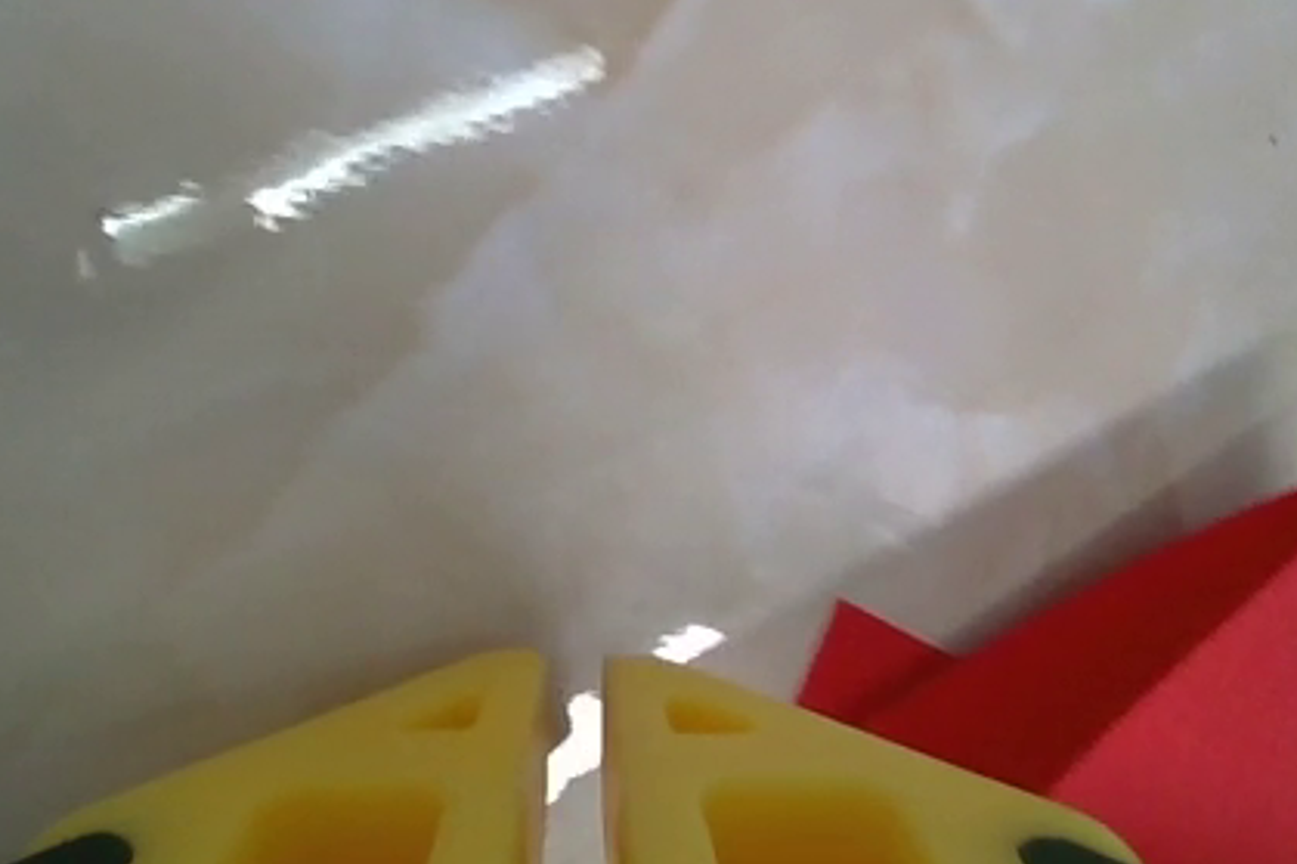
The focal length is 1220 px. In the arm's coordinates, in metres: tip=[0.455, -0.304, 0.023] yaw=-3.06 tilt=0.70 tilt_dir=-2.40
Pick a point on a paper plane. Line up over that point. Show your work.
Paper plane: pixel (1208, 726)
Going straight down, the gripper lands at: (558, 699)
Gap right in the image ≈ 0.059 m
Gap up in the image ≈ -0.009 m
Image right, in the arm's axes = (cos(yaw), sin(yaw)) = (cos(-3.06), sin(-3.06)) = (-0.997, -0.082)
Image up, in the arm's axes = (-sin(yaw), cos(yaw)) = (0.082, -0.997)
Move = gap right × image right + gap up × image up = 0.059 × (-0.997, -0.082) + (-0.009) × (0.082, -0.997) = (-0.060, 0.004) m
Goal = tip + move = (0.455, -0.304) + (-0.060, 0.004) = (0.395, -0.300) m
Distance to move = √((-0.060)² + 0.004²) = 0.060 m
Lined up to begin with (within 0.02 m)? 0.060 ≥ 0.02, so no
